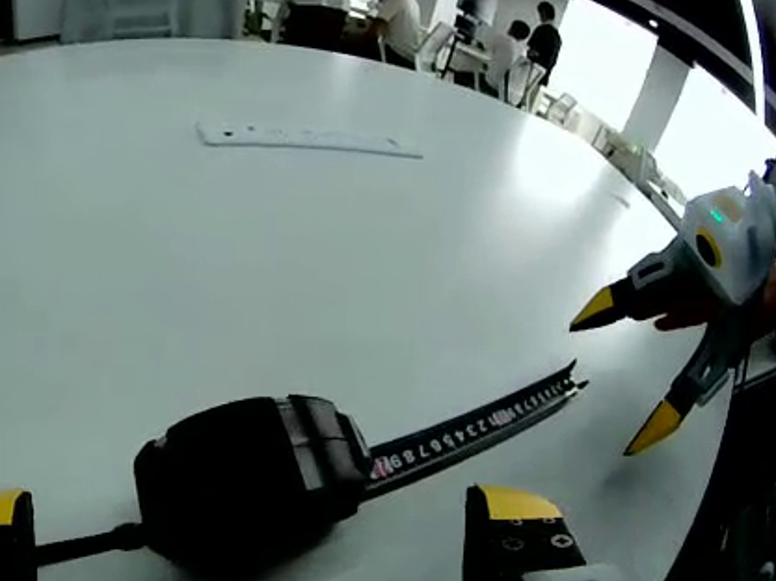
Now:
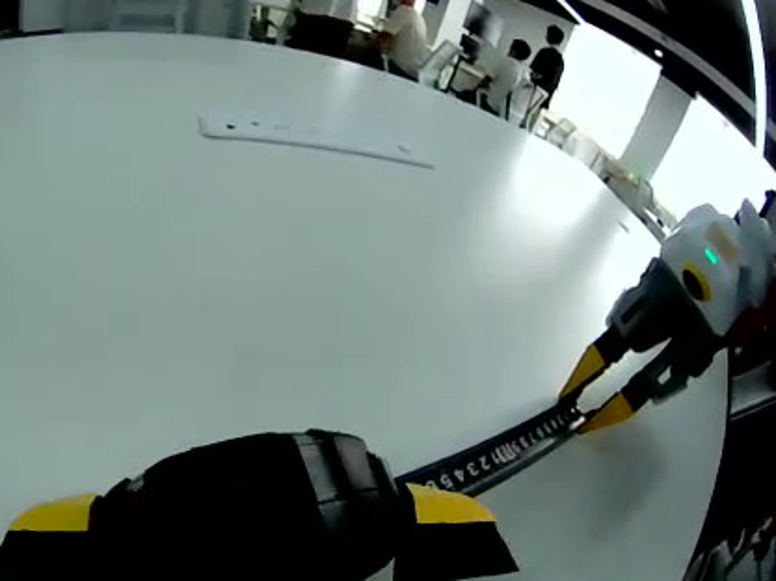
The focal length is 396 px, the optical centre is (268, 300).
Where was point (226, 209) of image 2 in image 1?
[233, 213]
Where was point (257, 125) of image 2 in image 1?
[254, 130]
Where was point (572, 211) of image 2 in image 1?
[573, 190]
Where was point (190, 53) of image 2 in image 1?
[185, 58]
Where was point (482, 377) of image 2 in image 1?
[482, 355]
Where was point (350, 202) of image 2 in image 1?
[350, 197]
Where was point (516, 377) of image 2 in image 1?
[515, 354]
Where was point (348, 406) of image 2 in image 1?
[355, 388]
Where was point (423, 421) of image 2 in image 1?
[425, 399]
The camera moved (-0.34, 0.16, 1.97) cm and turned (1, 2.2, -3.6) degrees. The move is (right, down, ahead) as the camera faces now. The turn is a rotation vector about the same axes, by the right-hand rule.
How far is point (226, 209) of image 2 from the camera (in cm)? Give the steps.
Match in image 1: (233, 213)
Lens distortion: small
Corrected for the turn = (233, 213) rotated by (-1, -2.2, 3.6) degrees = (223, 217)
Disparity in y = 217 − 209 = 8 px, too small to triangulate
Depth by eye ≈ 26.8 cm
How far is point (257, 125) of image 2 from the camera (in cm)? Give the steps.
Match in image 1: (254, 130)
Lens distortion: too large to triangulate
Depth by eye ≈ 37.6 cm
